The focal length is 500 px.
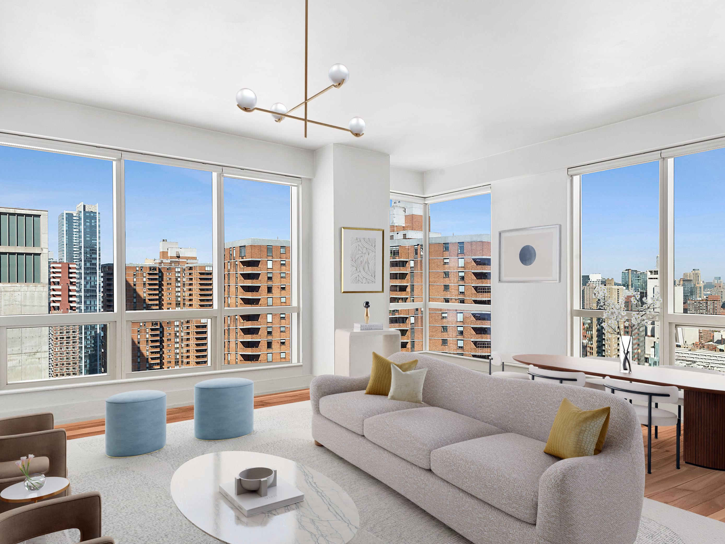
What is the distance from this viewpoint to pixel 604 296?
18.5 ft

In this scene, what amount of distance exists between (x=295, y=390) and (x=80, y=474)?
10.0ft

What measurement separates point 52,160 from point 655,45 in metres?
5.47

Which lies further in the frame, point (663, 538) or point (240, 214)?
point (240, 214)

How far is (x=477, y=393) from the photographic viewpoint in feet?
10.9

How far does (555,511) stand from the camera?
6.46ft

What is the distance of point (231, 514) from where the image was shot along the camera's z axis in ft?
6.84

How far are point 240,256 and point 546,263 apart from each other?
149 inches

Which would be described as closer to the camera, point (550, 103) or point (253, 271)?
point (550, 103)

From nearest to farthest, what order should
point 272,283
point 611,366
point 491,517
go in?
point 491,517
point 611,366
point 272,283

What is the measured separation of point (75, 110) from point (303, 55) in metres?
2.68

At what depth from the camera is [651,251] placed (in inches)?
204

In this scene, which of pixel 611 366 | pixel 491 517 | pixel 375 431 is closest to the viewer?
pixel 491 517

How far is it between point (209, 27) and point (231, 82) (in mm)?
962

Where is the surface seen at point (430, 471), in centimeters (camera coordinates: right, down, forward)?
(38, 111, 274)

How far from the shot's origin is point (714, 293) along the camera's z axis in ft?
15.3

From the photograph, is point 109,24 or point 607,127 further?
point 607,127

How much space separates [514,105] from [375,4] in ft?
7.36

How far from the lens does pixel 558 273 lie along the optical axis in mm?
5980

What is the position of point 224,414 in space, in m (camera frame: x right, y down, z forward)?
(-1.16, 1.22, 4.30)

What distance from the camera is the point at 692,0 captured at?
298 centimetres

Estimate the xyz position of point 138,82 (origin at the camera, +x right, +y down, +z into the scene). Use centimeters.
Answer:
(-195, -165, 458)

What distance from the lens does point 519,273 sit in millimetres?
6484
